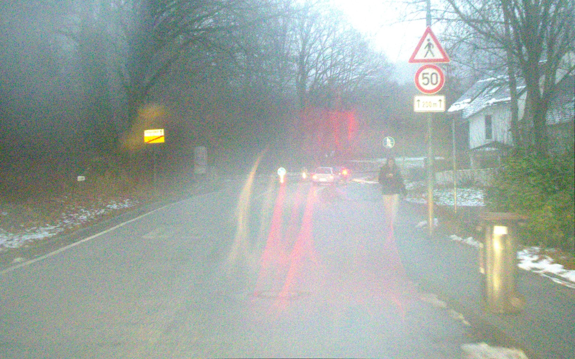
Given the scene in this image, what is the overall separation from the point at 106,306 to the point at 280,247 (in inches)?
325

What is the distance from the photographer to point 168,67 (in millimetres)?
44608

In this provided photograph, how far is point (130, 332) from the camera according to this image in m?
9.48

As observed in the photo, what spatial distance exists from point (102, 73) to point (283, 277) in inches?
1150

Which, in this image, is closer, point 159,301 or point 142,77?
point 159,301

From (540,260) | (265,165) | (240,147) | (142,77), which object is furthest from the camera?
(265,165)

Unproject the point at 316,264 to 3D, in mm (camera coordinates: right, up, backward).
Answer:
(492, -1382, -16016)

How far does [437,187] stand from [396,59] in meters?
29.4

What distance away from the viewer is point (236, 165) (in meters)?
45.1

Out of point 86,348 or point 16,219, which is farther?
point 16,219

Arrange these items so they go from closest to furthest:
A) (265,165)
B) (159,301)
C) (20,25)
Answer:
(159,301) → (20,25) → (265,165)

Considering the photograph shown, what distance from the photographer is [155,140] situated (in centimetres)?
4478

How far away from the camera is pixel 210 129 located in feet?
147

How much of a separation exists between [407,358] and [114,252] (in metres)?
11.3

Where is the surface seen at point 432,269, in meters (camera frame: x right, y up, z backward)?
(2.01, -1.27, -14.07)

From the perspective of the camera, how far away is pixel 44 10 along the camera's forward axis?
87.9 feet

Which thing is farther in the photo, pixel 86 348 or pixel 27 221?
pixel 27 221

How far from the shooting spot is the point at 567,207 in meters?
15.0

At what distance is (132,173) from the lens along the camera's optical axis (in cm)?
4466

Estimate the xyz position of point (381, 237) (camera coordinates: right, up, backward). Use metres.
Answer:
(1.91, -1.22, -20.41)

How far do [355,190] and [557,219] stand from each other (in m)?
4.82

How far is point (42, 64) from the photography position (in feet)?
84.1

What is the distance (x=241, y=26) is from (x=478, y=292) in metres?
33.1
